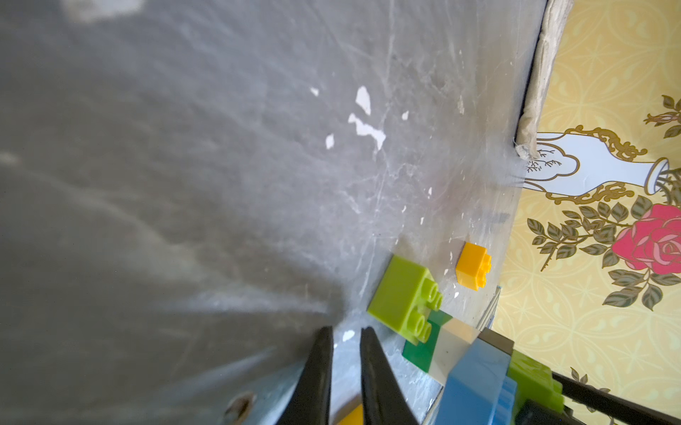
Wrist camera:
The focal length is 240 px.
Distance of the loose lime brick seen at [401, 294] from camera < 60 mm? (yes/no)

No

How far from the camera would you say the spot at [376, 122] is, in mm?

About 92 mm

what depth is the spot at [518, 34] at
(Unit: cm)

About 22.6 cm

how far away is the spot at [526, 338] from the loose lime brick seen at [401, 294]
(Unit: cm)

About 71.5 cm

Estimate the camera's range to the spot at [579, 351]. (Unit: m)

About 0.543 m

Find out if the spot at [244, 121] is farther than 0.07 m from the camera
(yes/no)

No

